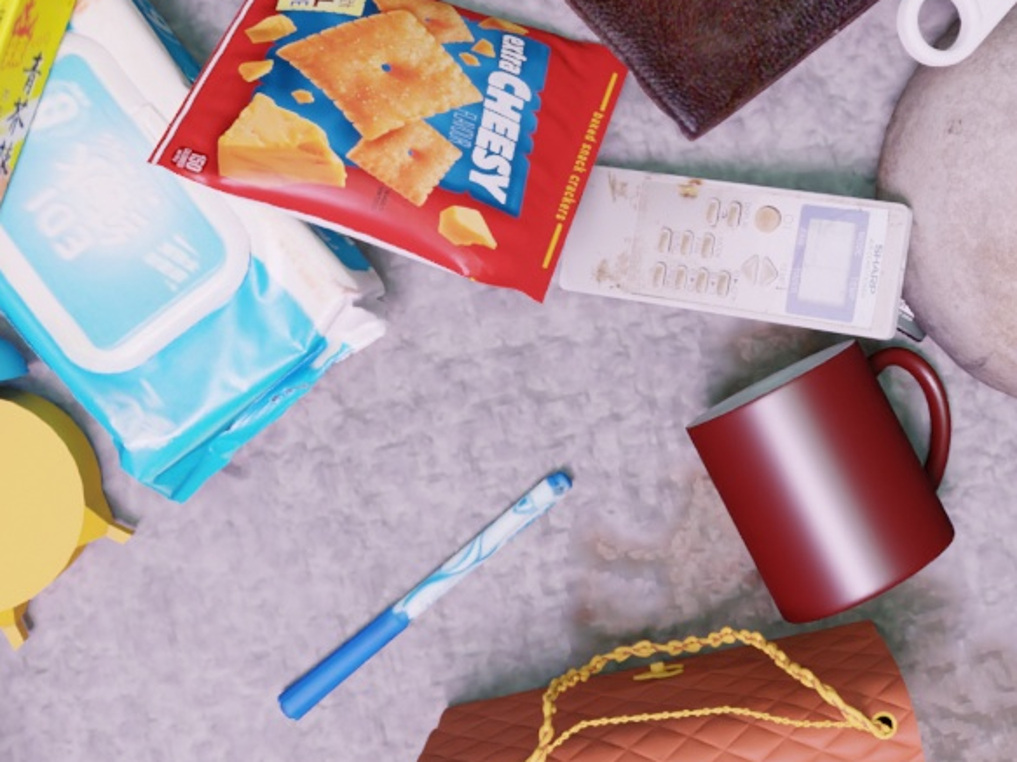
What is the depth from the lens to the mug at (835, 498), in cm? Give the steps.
Edge pixels: (726, 509), (948, 397)
True size across the line of sight ≈ 9.5 cm
Size in pixels = √((948 − 726)² + (509 − 397)²) = 249 px
Focal length ≈ 1600 px
Depth = focal length × true size ÷ size in pixels = 1600 × 9.5 ÷ 249 = 61.0 cm
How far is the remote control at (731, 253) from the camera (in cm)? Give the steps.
Edge pixels: (573, 221), (905, 273)
True size across the line of sight ≈ 12.8 cm
Size in pixels = √((905 − 573)² + (273 − 221)²) = 336 px
Depth = focal length × true size ÷ size in pixels = 1600 × 12.8 ÷ 336 = 61.0 cm
